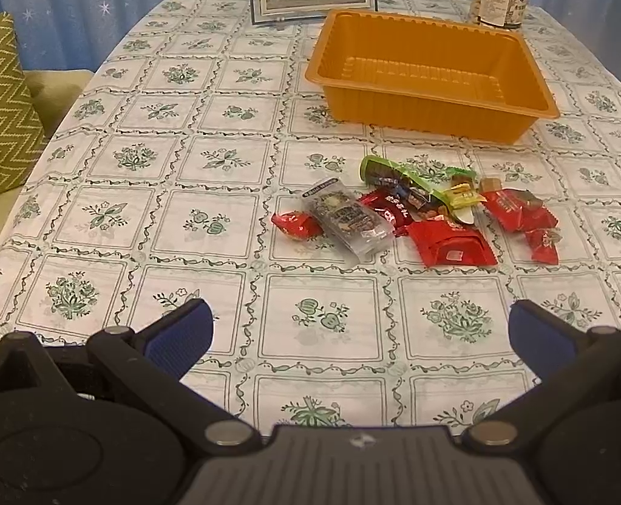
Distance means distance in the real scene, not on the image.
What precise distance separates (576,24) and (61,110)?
1333 millimetres

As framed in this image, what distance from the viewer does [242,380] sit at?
29.5cm

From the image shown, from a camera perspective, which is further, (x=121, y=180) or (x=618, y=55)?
(x=618, y=55)

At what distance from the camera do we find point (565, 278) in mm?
345

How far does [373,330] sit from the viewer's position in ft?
1.051

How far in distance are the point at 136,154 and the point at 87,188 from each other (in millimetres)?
66

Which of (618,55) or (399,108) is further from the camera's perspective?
(618,55)

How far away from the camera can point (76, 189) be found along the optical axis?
40.9 cm

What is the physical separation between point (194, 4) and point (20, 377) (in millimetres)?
816

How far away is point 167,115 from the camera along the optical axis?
0.497 m

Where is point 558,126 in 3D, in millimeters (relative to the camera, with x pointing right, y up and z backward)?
(316, 155, -500)

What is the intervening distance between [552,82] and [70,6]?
3.700 ft

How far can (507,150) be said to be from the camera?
46.4 centimetres

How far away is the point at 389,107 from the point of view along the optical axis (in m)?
0.452

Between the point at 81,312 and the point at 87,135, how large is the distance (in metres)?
0.241

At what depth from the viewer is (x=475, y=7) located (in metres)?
0.668

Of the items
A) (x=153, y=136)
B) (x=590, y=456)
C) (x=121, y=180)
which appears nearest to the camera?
(x=590, y=456)

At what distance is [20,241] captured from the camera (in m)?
0.364

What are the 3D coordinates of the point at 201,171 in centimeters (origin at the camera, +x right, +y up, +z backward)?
(-10.8, 7.7, -43.1)

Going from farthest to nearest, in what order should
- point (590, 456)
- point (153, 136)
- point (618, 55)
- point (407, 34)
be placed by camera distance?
point (618, 55) > point (407, 34) > point (153, 136) > point (590, 456)

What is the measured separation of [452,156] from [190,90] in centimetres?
33.1

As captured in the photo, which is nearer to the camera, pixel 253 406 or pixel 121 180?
pixel 253 406

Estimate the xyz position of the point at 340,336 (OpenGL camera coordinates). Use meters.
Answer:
(0.020, -0.060, -0.317)
